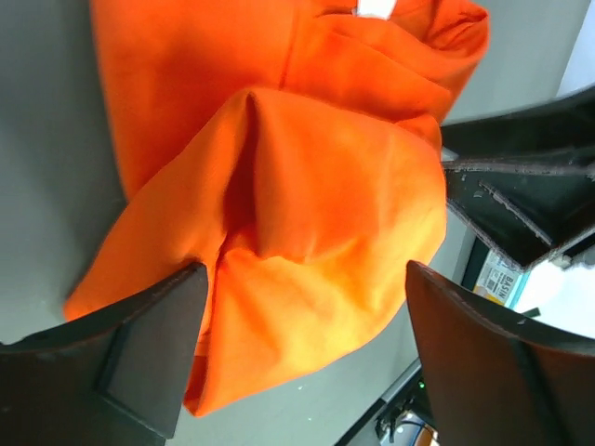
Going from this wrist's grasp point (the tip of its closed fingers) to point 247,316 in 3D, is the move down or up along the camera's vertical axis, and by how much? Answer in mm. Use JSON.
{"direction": "down", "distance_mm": 23}

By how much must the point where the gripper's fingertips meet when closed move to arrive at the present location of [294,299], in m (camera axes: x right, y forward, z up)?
(-0.005, 0.024, -0.017)

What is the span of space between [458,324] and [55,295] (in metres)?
0.147

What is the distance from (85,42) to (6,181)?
5.2 centimetres

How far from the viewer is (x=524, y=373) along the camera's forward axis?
2.60 inches

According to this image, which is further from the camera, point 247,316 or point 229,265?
point 247,316

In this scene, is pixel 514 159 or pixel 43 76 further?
pixel 514 159

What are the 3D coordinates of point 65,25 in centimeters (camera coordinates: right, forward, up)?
(-7.3, 11.0, 6.1)

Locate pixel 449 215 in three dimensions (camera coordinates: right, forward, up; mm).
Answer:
(168, 413, 10)

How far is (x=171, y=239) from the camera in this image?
0.414 ft

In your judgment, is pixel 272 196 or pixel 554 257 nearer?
pixel 272 196

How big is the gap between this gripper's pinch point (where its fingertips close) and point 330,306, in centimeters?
5.1

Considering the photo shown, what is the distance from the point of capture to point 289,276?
0.165 m

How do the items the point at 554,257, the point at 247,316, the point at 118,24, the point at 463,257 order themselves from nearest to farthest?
the point at 118,24
the point at 247,316
the point at 554,257
the point at 463,257

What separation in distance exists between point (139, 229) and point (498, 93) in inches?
14.65

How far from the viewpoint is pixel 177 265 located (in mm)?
130

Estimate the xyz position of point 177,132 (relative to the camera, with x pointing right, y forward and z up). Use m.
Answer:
(-0.046, 0.134, 0.034)

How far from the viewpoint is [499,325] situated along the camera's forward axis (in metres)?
0.081

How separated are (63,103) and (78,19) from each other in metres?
0.027

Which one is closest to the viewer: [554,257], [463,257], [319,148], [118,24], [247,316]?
[118,24]

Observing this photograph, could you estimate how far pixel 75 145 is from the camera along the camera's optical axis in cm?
12.6

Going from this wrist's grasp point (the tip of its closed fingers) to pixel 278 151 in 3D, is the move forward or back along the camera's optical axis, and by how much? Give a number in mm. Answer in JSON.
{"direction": "back", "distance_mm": 24}

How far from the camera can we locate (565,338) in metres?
0.072

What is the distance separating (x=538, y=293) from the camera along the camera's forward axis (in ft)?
1.855

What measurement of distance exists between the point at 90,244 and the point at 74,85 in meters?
0.061

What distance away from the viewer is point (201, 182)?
0.397ft

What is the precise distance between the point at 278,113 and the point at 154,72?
0.043 meters
